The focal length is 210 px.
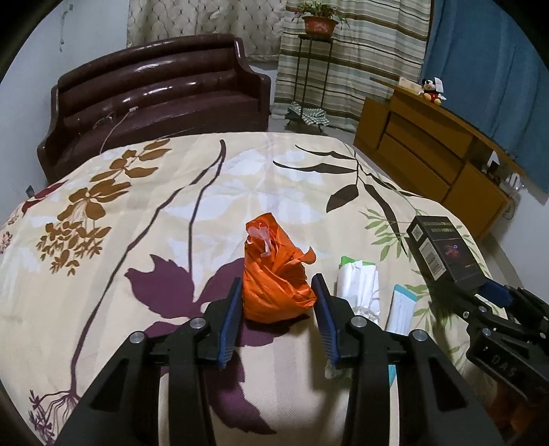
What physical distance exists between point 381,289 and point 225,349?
0.124m

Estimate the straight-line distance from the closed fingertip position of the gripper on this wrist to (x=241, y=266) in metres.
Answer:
0.032

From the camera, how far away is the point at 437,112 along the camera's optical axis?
816mm

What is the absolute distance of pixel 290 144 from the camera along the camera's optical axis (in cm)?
32.1

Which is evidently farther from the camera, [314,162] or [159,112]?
[159,112]

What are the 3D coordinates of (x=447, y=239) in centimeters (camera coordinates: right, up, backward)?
(15.5, -0.8, -14.6)

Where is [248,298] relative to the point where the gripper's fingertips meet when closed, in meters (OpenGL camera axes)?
(-0.015, 0.000, 0.026)

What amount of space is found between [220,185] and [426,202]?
27.1cm

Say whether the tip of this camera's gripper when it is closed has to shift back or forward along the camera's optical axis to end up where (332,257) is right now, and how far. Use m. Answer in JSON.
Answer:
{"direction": "forward", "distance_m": 0.030}

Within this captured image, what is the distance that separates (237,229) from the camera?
0.558 ft

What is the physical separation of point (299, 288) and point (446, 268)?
12.5 centimetres

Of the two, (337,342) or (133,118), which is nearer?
(337,342)

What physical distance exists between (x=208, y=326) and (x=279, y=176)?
0.207 metres

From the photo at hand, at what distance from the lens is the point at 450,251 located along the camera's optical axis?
136 millimetres

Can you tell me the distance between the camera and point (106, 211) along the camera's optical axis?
0.564ft

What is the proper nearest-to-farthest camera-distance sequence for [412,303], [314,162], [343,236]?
[412,303] → [343,236] → [314,162]

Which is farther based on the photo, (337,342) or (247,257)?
(247,257)

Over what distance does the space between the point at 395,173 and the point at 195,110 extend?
1512mm

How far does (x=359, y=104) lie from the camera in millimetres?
1672

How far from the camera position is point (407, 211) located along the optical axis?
219mm

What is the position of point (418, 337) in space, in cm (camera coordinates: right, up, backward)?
(5.5, -4.2, -6.1)

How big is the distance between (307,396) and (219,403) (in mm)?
50

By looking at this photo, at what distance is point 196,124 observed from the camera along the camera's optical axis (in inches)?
50.19

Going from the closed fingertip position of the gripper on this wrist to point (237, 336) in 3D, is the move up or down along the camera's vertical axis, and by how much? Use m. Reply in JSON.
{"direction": "down", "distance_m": 0.029}

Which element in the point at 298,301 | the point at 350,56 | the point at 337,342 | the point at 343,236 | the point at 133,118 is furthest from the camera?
the point at 350,56

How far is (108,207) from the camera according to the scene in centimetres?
17.6

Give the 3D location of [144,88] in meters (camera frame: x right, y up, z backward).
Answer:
(-1.126, 1.202, -1.206)
